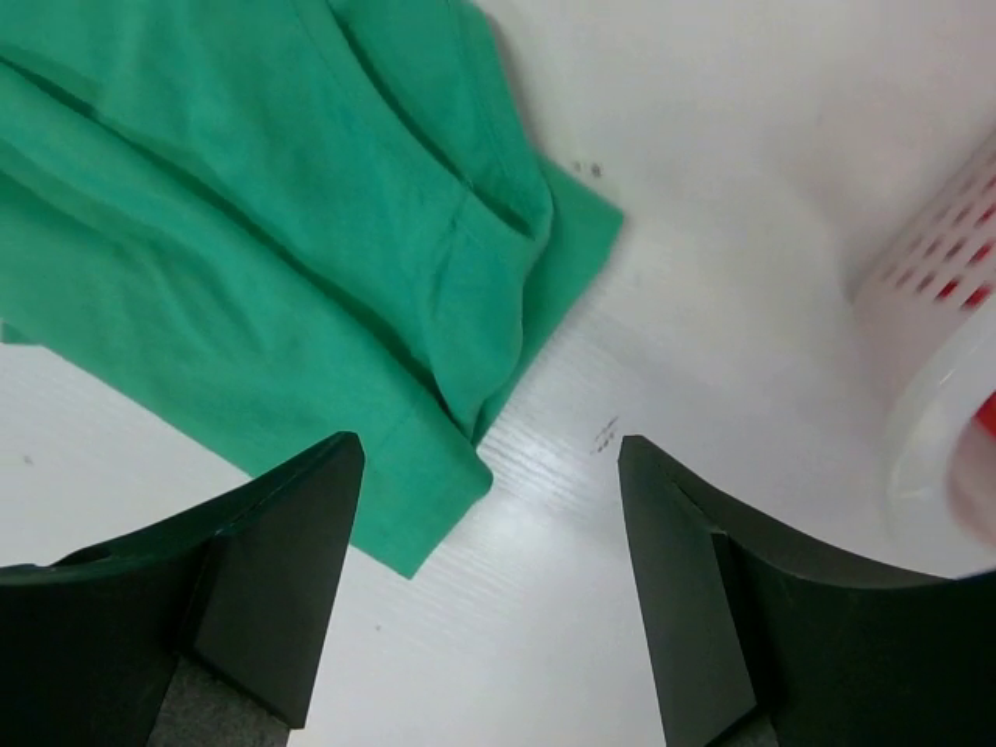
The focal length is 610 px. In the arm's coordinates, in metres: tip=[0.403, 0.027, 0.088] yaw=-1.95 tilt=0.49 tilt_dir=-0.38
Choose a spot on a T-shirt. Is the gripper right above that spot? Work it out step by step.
T-shirt: pixel (285, 218)
Going straight down, the gripper lands at: (494, 367)
Offset right in the picture ≈ -0.066 m
Offset up in the picture ≈ 0.046 m
Picture right, in the arm's axes = (cos(yaw), sin(yaw)) = (cos(-1.95), sin(-1.95)) = (-0.370, -0.929)
Picture up, in the arm's axes = (-sin(yaw), cos(yaw)) = (0.929, -0.370)
Move = offset right × picture right + offset up × picture up = -0.066 × (-0.370, -0.929) + 0.046 × (0.929, -0.370) = (0.067, 0.044) m
Goal = tip + move = (0.403, 0.027) + (0.067, 0.044) = (0.470, 0.071) m
Length of the move = √(0.067² + 0.044²) = 0.080 m
Lined up (within 0.02 m)? 0.080 ≥ 0.02, so no
